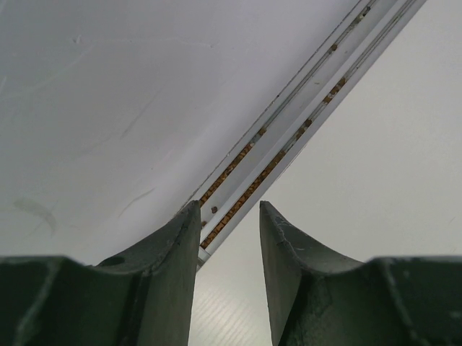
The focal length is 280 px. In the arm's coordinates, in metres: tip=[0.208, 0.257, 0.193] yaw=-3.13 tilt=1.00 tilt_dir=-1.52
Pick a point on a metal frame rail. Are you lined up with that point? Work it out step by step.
Metal frame rail: pixel (288, 136)
Where the gripper would land, going straight down: (241, 209)
Gap right in the image: about 0.059 m
Gap up in the image: about 0.090 m
Image right, in the arm's axes = (cos(yaw), sin(yaw)) = (cos(-3.13), sin(-3.13)) = (-1.000, -0.012)
Image up, in the arm's axes = (-sin(yaw), cos(yaw)) = (0.012, -1.000)
Move = gap right * image right + gap up * image up = 0.059 * (-1.000, -0.012) + 0.090 * (0.012, -1.000) = (-0.058, -0.091) m
New position = tip + move = (0.208, 0.257) + (-0.058, -0.091) = (0.150, 0.166) m
Distance to move = sqrt((-0.058)^2 + (-0.091)^2) = 0.108 m
Lined up (within 0.02 m)? 0.108 >= 0.02, so no
